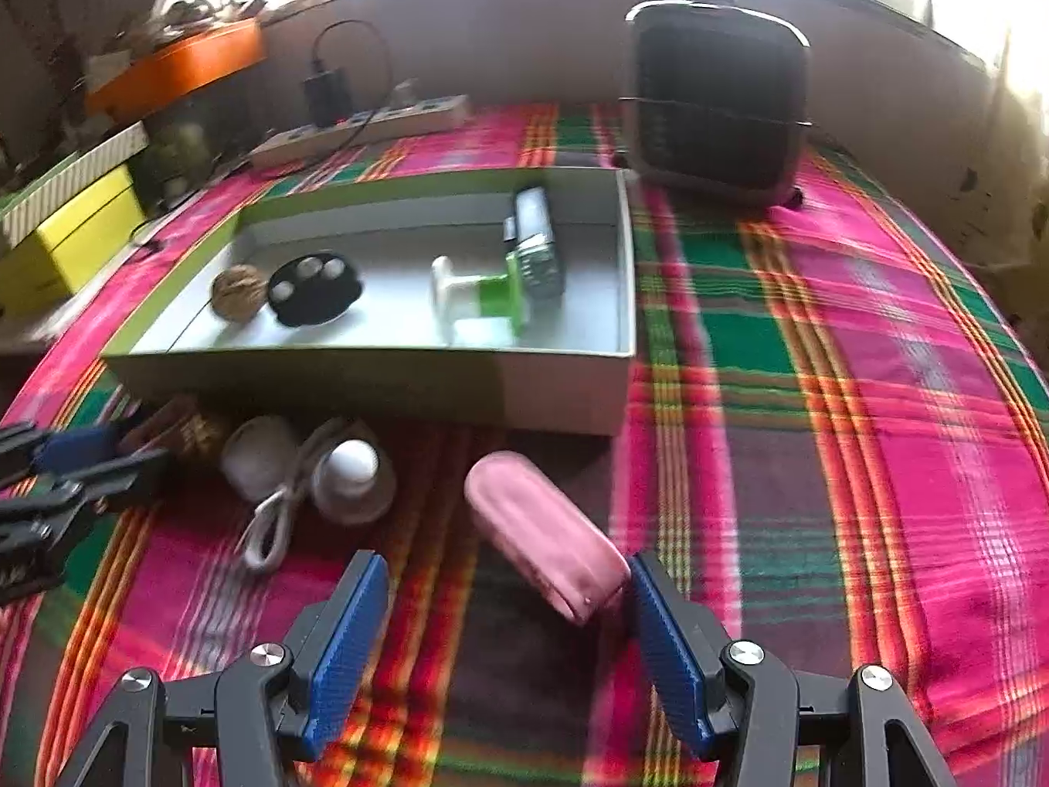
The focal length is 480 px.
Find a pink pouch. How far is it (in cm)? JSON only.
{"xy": [543, 533], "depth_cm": 11.3}
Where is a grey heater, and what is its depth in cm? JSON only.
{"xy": [721, 107], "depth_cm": 20.4}
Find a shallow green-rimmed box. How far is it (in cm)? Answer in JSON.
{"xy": [381, 386], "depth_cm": 14.9}
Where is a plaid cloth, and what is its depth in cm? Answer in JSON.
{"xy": [852, 463], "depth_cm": 13.4}
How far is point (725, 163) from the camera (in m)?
0.228
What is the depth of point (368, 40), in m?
0.445
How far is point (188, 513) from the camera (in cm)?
15.2
